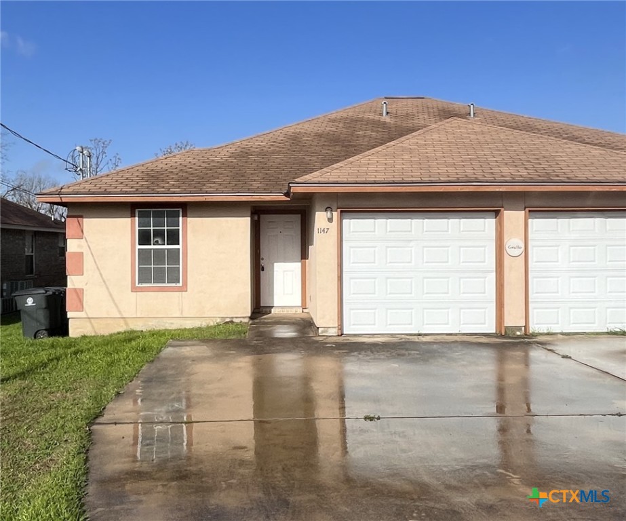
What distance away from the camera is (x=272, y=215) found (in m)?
13.0

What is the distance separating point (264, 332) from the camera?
10453mm

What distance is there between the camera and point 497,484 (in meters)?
4.00

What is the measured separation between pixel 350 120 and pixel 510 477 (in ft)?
46.4

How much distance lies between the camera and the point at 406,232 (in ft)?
33.7

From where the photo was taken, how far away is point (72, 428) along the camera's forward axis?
5.20 metres

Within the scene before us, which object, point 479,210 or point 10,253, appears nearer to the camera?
point 479,210

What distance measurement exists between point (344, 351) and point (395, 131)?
8.67 meters

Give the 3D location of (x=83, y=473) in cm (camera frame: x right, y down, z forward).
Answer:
(-179, 166, 420)

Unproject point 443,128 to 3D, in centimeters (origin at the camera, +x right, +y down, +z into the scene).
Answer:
(299, -301, 1230)

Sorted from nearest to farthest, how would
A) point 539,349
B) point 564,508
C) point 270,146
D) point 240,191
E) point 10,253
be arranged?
1. point 564,508
2. point 539,349
3. point 240,191
4. point 270,146
5. point 10,253

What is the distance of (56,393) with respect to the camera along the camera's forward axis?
6527 millimetres

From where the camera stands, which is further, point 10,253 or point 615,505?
point 10,253

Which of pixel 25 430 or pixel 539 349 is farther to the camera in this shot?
pixel 539 349

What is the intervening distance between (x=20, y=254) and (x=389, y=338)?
1496 centimetres

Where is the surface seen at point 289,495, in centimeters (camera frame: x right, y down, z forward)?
(-16, 167, 384)

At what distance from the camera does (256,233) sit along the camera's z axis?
1285cm

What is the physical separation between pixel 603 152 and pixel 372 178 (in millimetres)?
5129

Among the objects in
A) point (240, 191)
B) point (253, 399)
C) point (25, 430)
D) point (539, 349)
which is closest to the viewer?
point (25, 430)

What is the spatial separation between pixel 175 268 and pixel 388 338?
4.94 meters

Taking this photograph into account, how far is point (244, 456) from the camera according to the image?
4.54 meters

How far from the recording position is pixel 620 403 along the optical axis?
5.90 m

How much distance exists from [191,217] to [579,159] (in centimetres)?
810
